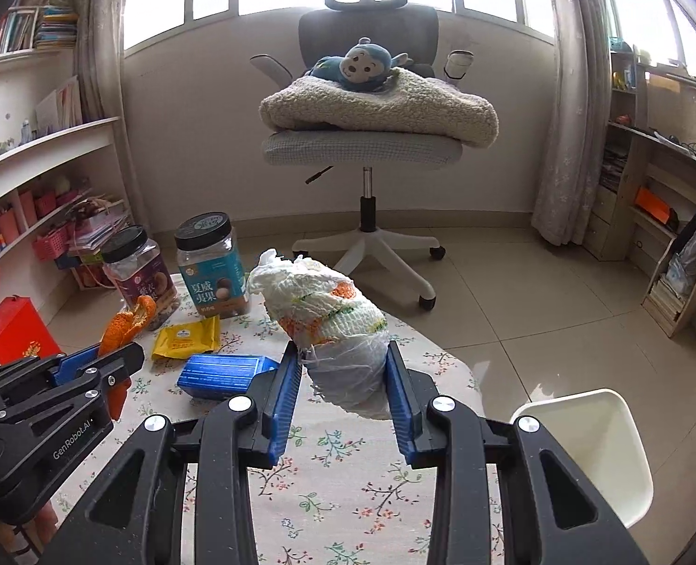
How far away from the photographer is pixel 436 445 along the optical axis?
0.214 ft

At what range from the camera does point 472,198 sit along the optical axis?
1.286m

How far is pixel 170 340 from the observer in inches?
15.03

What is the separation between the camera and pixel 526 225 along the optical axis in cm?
132.9

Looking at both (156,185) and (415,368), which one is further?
(156,185)

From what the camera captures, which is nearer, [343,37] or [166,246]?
[343,37]

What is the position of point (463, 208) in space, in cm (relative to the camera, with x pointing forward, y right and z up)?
(131.9, 57.1, 36.4)

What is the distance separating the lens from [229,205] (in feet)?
4.070

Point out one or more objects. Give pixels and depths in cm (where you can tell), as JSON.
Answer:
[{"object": "peel", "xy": [131, 322], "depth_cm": 14.3}, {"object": "white bin", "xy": [583, 441]}]

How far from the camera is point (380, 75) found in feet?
1.765

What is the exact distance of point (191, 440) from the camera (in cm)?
6.4

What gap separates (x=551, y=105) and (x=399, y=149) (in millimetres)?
1186

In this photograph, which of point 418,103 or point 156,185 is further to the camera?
point 156,185

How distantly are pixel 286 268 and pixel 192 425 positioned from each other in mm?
68

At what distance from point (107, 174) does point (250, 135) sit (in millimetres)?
746

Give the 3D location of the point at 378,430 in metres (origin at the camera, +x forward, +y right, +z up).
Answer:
(0.291, 0.034, -0.165)

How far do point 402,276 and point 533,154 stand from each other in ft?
3.415

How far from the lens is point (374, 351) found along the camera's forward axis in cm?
10.7
